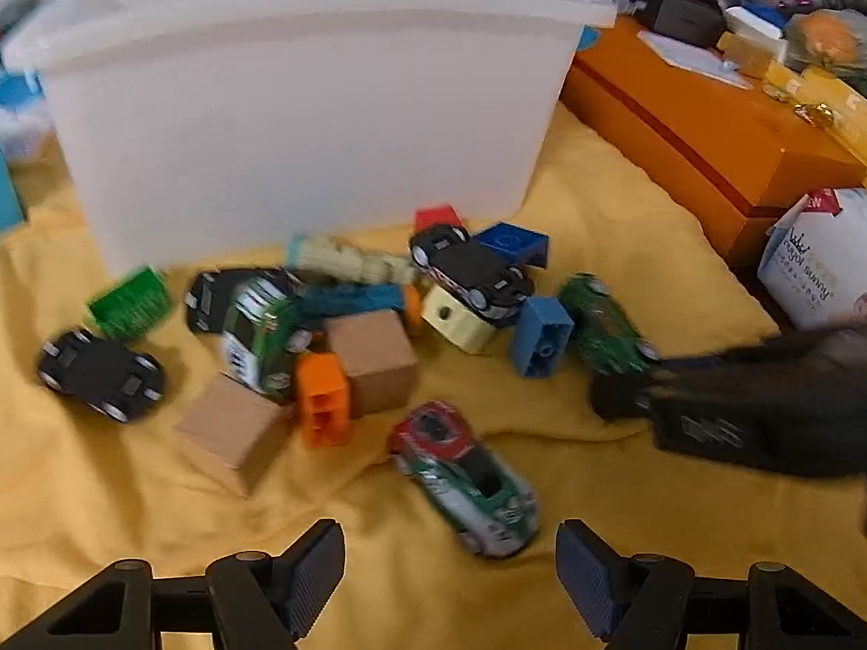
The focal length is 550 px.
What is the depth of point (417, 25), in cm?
18.4
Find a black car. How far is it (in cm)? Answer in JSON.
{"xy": [102, 372], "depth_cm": 19.6}
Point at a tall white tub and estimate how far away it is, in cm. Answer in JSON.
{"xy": [303, 102], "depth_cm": 20.0}
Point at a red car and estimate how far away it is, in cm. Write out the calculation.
Pixel: (460, 471)
Opposite edges: (405, 417), (526, 547)
Apparent size = sqrt((526 - 405)**2 + (547 - 417)**2) = 178 px
Actual size ~ 6.4 cm
Depth = focal length * actual size / apparent size = 550 * 6.4 / 178 = 19.8 cm
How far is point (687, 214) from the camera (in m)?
0.323
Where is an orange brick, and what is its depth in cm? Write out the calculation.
Pixel: (325, 399)
Opposite edges: (321, 352), (325, 447)
Apparent size = sqrt((325 - 321)**2 + (447 - 352)**2) = 95 px
Actual size ~ 3.6 cm
Depth = focal length * actual size / apparent size = 550 * 3.6 / 95 = 20.8 cm
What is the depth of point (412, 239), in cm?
25.7
